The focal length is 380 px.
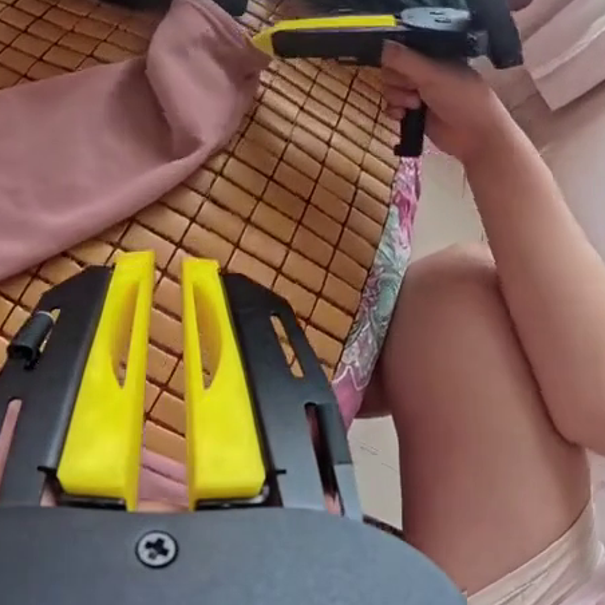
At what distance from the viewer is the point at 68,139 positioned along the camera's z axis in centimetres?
23.6

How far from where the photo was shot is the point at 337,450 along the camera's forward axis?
0.255 ft

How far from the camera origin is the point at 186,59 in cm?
28.1

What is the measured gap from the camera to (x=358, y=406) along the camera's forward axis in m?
0.353

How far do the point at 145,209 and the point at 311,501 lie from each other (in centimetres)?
25.5

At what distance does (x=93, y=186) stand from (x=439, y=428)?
35.2cm

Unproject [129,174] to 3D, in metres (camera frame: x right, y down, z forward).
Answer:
(-0.129, -0.098, 0.255)

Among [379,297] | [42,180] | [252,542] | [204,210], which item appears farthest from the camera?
[379,297]

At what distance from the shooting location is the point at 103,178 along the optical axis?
0.244 meters

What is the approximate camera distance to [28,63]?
22.7 cm

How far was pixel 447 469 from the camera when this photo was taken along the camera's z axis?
31.0cm

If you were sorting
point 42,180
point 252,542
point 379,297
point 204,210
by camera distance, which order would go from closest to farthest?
point 252,542 < point 42,180 < point 204,210 < point 379,297

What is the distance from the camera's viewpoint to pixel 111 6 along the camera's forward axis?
10.86 inches

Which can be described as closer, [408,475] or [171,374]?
[171,374]

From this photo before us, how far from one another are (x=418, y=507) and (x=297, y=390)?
30.1 centimetres

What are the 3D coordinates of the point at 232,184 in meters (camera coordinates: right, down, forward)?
(-0.056, -0.099, 0.303)

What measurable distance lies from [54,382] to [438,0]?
0.531 metres

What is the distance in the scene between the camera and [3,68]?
0.215m

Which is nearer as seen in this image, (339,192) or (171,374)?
(171,374)

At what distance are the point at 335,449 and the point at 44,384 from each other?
2.45 inches

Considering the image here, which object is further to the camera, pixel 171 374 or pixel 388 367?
pixel 388 367

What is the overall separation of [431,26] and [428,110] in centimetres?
7.3

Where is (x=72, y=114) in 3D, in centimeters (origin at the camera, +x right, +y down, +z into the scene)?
(-17.9, -15.4, 24.0)
